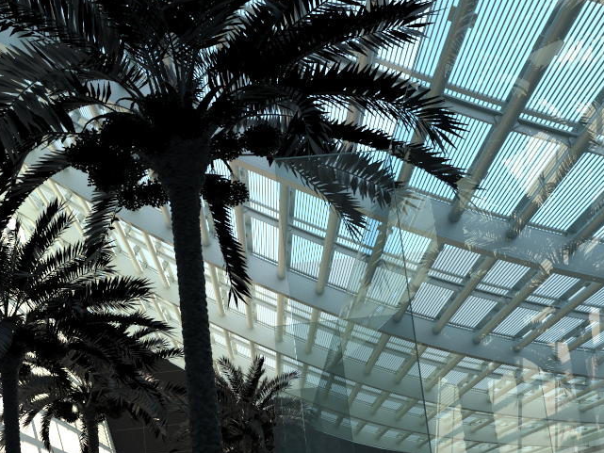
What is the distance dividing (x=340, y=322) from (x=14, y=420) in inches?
397

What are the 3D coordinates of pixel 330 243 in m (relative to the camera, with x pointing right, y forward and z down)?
(0.12, 3.56, 0.08)

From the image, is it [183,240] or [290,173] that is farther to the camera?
[183,240]

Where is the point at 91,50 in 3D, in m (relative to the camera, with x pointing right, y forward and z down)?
(-1.76, 7.30, -1.44)

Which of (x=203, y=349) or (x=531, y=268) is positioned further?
(x=203, y=349)

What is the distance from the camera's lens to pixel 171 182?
23.9 ft

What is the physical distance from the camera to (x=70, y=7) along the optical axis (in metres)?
6.68

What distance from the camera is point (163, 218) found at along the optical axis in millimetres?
19671

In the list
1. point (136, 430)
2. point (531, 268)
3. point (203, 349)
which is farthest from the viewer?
point (136, 430)

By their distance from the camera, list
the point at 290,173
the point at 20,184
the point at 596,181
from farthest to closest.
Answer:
the point at 20,184 > the point at 290,173 > the point at 596,181

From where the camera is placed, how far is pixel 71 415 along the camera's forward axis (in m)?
17.7

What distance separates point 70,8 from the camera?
668 cm

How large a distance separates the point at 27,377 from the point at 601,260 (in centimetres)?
1753

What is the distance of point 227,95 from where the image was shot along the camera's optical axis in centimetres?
696

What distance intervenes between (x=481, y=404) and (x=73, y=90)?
19.3 ft

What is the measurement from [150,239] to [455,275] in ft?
63.8

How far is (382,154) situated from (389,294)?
635 mm

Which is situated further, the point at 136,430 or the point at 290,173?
the point at 136,430

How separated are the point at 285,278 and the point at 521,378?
17203 millimetres

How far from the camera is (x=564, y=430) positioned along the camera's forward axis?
5.90 feet

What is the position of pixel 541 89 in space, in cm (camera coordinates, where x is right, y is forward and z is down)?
(52, 188, -29)

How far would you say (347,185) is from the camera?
144 inches

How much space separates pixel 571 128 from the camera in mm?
1719
